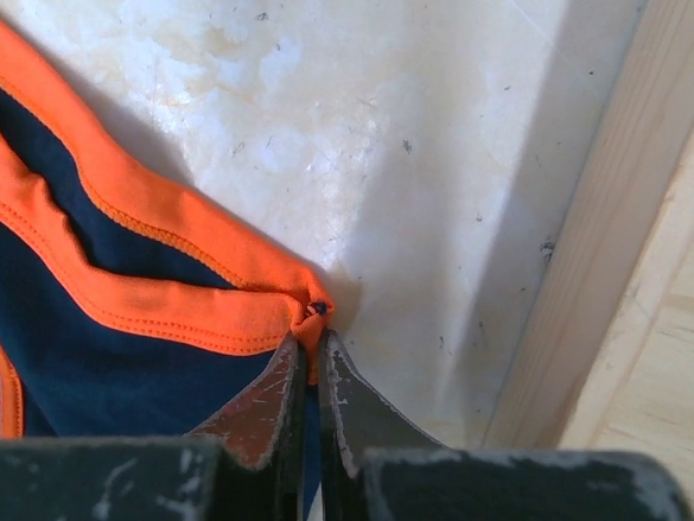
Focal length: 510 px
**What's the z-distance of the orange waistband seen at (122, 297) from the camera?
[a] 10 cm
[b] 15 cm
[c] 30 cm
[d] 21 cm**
b

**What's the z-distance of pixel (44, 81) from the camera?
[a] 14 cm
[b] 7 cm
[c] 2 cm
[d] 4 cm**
a

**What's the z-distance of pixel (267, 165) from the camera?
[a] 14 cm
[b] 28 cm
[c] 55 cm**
a

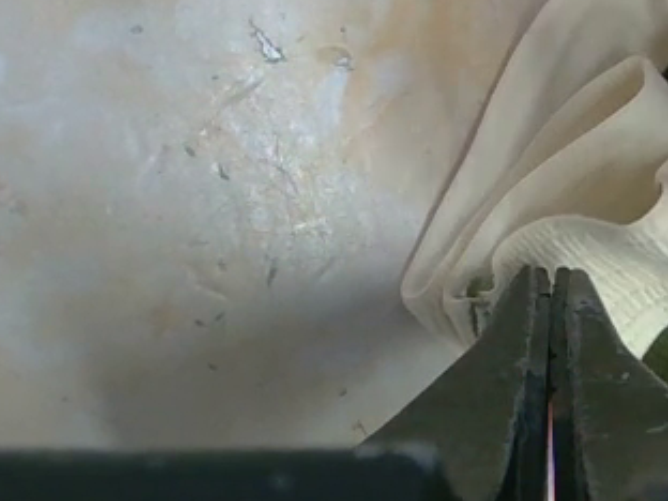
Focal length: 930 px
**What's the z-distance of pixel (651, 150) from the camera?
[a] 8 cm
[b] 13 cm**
b

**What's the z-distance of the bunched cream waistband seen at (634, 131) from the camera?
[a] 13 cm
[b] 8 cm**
a

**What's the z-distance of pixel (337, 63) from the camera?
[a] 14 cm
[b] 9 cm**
a

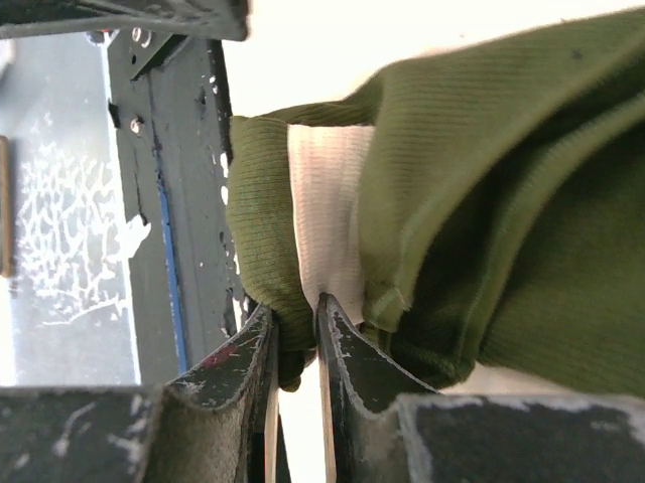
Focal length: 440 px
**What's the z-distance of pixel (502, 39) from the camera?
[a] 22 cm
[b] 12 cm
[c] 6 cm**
b

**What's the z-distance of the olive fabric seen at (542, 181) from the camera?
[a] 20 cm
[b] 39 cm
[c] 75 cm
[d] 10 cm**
d

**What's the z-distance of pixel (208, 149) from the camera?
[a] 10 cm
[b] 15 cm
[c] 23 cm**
c

